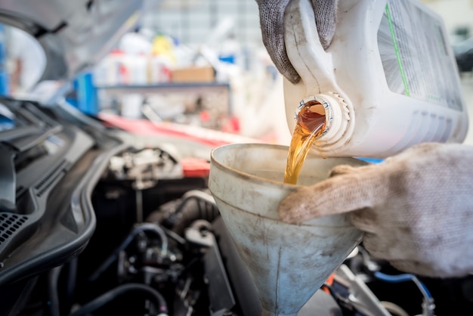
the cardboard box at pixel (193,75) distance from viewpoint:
2.504 m.
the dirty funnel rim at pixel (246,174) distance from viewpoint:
0.434 m.
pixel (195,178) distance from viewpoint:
1.203 m.
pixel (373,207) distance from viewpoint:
0.408 m.
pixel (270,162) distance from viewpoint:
0.597 m.
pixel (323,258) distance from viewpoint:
0.465 m.
